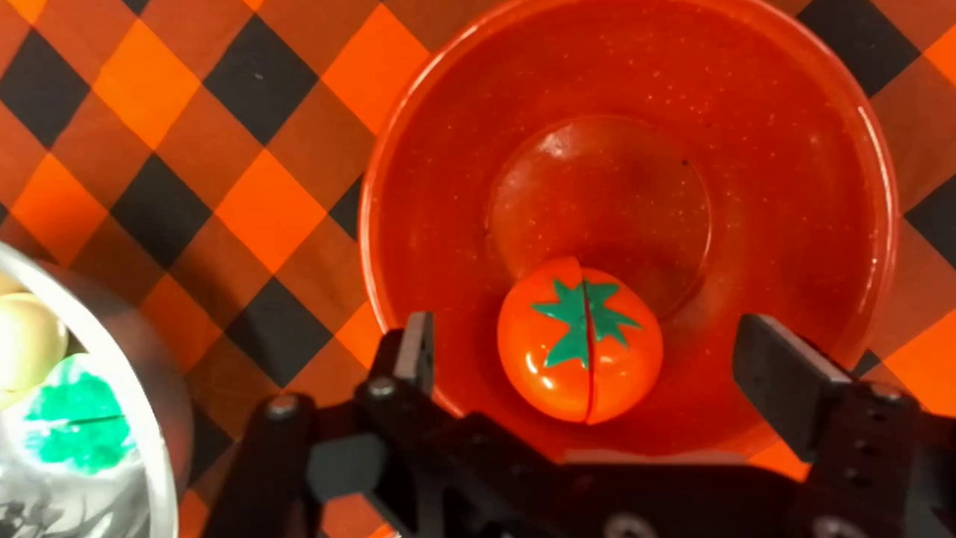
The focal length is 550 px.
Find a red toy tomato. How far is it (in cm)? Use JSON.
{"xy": [553, 373], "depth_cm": 18.7}
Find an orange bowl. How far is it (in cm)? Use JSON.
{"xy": [620, 68], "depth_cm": 19.8}
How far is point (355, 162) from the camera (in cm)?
23.8
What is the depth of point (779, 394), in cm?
13.9
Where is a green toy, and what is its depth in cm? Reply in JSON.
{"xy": [79, 441], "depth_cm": 23.7}
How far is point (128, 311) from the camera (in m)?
0.232
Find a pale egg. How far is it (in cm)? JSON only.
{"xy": [28, 340], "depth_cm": 24.9}
